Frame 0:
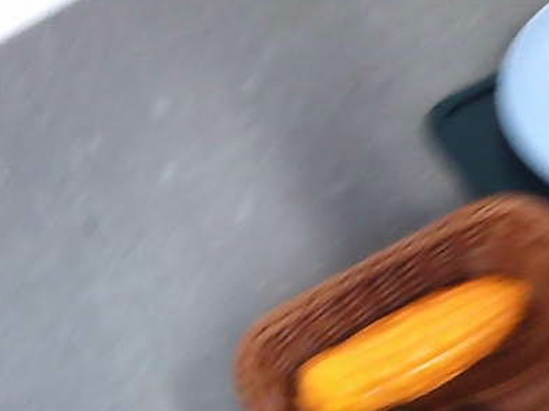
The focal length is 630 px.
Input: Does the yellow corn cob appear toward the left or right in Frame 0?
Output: Right
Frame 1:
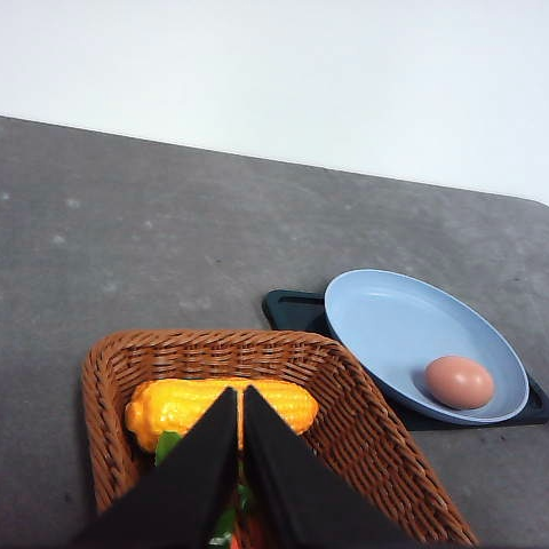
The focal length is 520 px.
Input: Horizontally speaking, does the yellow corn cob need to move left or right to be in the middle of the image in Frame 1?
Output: Right
